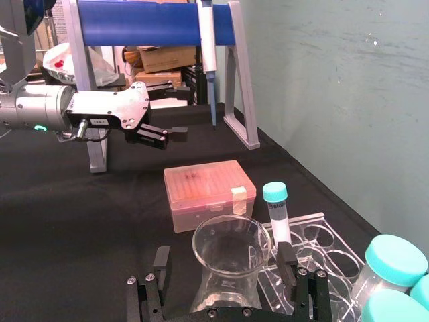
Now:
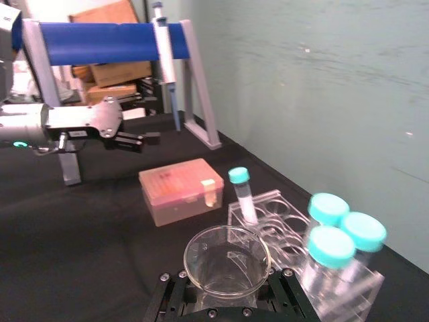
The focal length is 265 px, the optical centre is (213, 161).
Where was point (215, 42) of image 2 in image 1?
[267, 31]
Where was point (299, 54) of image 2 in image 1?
[364, 47]
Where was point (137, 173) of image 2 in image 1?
[162, 169]
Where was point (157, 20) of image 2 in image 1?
[202, 0]
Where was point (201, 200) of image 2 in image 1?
[228, 209]
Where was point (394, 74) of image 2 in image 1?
out of view
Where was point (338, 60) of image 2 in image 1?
[416, 55]
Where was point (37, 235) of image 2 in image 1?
[53, 224]
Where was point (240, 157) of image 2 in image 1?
[281, 161]
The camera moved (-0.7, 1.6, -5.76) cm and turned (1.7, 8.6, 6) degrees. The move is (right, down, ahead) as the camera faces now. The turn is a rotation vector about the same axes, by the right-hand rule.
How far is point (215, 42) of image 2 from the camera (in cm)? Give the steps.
In image 1: (267, 31)
Lens distortion: small
With the camera's turn undone = (267, 31) rotated by (-1.7, -8.6, -6) degrees = (213, 40)
Shift in x = 213 - 215 = -2 px, too small to triangulate
Depth ≈ 114.8 cm
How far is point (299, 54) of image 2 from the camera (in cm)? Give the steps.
In image 1: (364, 47)
Lens distortion: small
With the camera's turn undone = (364, 47) rotated by (-1.7, -8.6, -6) degrees = (303, 51)
Shift in x = 303 - 299 = 4 px, too small to triangulate
Depth ≈ 76.1 cm
